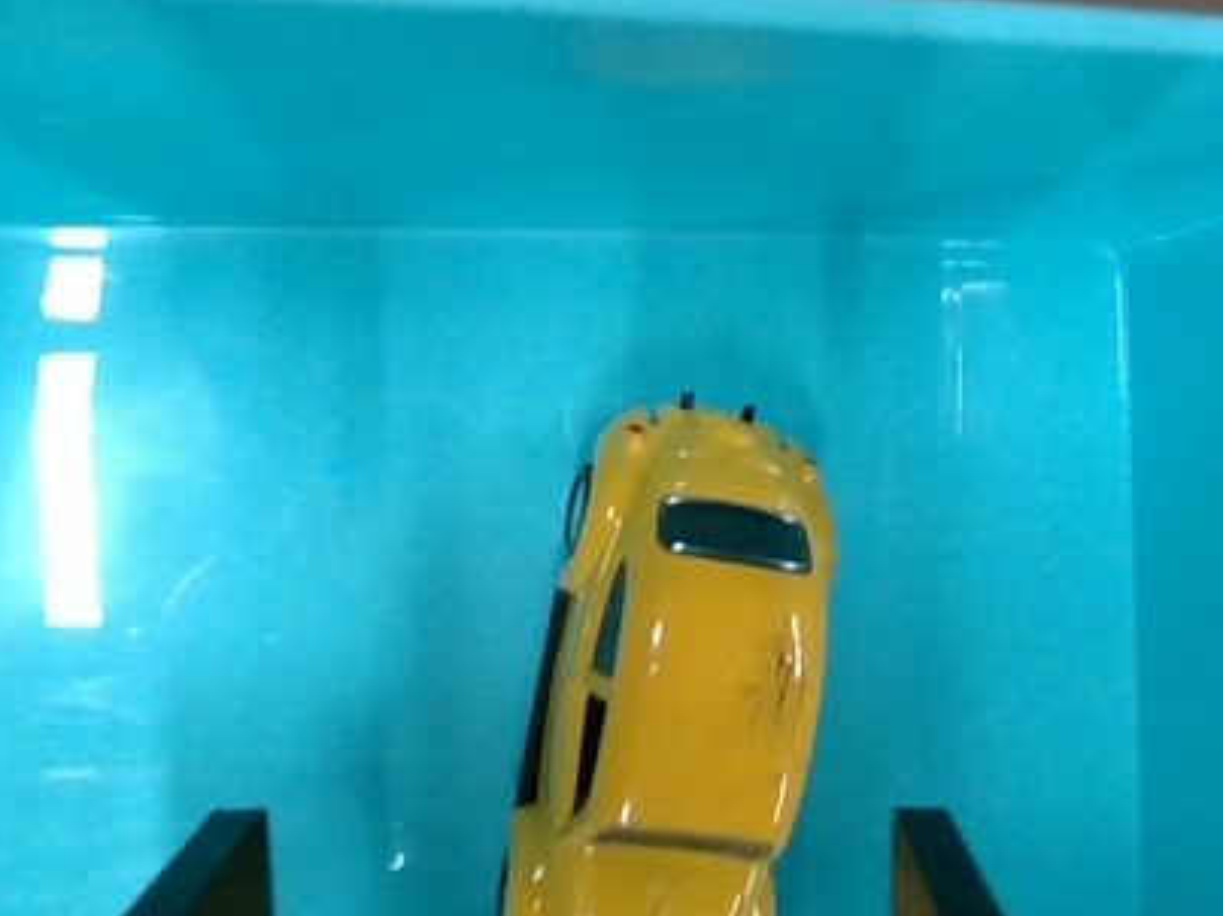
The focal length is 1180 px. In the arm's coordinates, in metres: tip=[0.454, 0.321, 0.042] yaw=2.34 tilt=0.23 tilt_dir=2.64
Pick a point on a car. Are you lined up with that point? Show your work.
Car: at (678, 717)
Spot straight below the gripper: (558, 784)
Gap right in the image ≈ 0.017 m
Gap up in the image ≈ 0.012 m
Image right, in the arm's axes = (cos(yaw), sin(yaw)) = (cos(2.34), sin(2.34)) = (-0.696, 0.718)
Image up, in the arm's axes = (-sin(yaw), cos(yaw)) = (-0.718, -0.696)
Move = gap right × image right + gap up × image up = 0.017 × (-0.696, 0.718) + 0.012 × (-0.718, -0.696) = (-0.020, 0.004) m
New position = tip + move = (0.454, 0.321) + (-0.020, 0.004) = (0.434, 0.325) m
Distance to move = √((-0.020)² + 0.004²) = 0.02040 m
Lined up (within 0.02 m)? 0.02040 ≥ 0.02, so no
